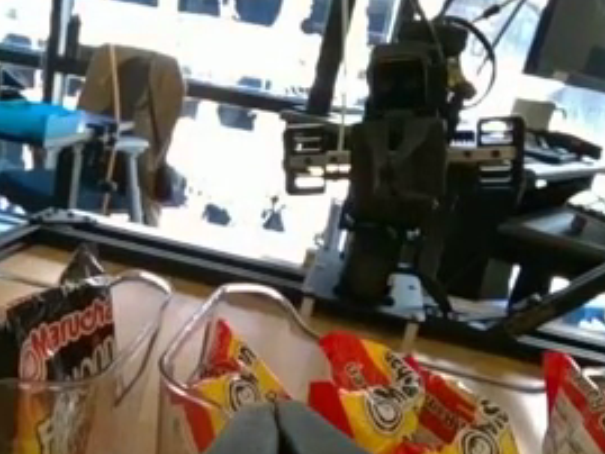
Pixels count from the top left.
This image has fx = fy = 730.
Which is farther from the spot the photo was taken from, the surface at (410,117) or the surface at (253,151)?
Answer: the surface at (253,151)
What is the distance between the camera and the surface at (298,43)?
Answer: 3.35 meters
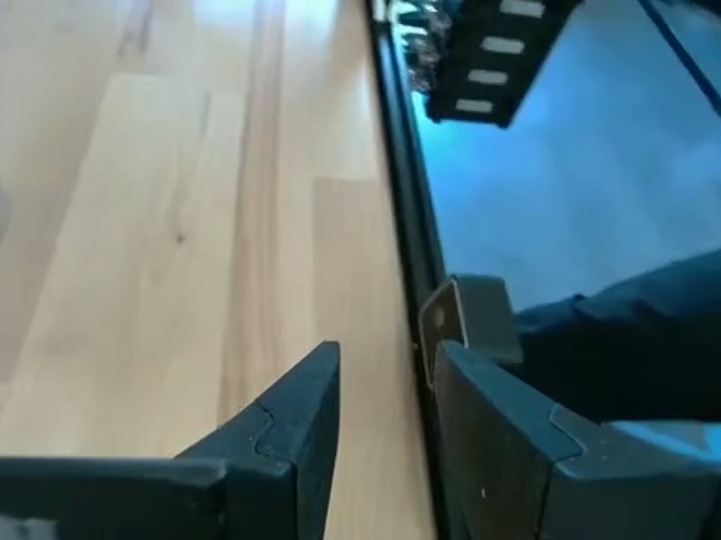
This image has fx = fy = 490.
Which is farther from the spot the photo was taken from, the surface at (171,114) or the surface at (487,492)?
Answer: the surface at (171,114)
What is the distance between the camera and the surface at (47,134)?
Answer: 0.30 meters
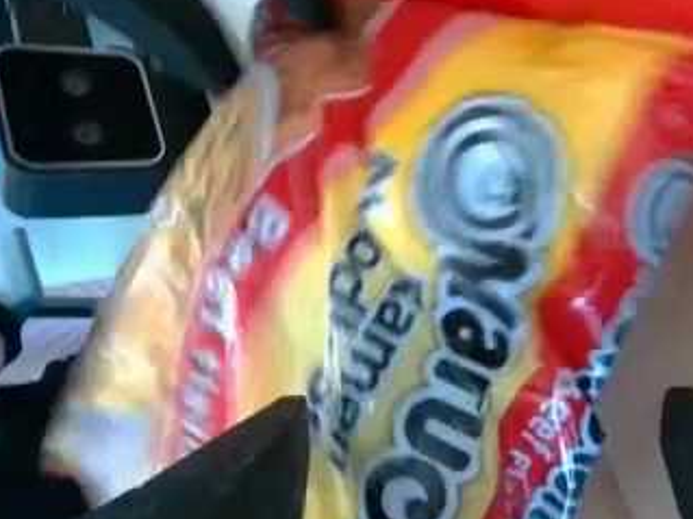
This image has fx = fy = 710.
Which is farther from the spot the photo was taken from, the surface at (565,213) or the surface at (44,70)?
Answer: the surface at (44,70)
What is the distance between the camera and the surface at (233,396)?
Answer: 0.12 meters
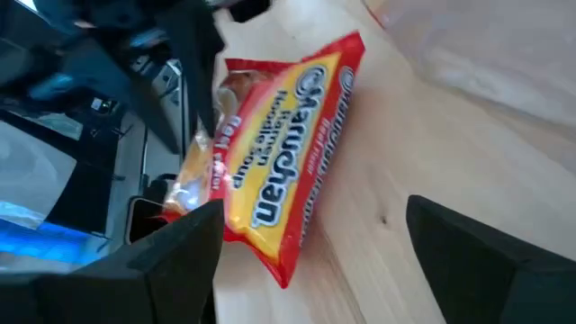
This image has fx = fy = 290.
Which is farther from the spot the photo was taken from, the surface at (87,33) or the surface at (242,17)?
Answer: the surface at (242,17)
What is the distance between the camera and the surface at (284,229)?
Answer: 0.15 meters
